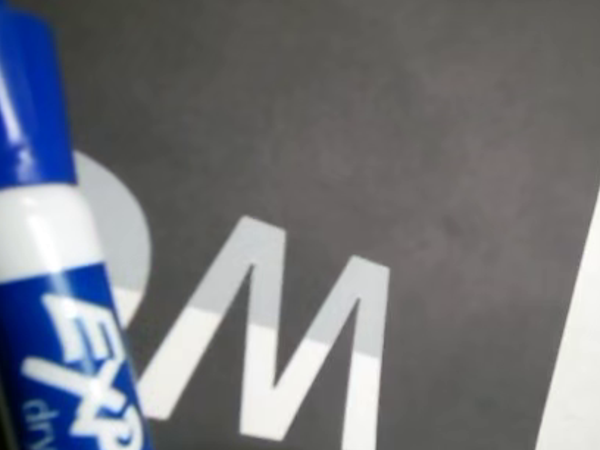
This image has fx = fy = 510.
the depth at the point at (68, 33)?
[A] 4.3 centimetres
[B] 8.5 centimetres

B

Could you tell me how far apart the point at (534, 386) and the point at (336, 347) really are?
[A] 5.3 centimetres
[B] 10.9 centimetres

A

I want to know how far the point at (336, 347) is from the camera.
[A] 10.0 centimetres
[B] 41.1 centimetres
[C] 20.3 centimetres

A

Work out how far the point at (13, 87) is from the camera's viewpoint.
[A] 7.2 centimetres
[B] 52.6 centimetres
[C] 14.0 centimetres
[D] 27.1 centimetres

A

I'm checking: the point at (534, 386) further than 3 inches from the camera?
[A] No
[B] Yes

B

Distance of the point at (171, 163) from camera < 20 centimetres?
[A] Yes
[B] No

A

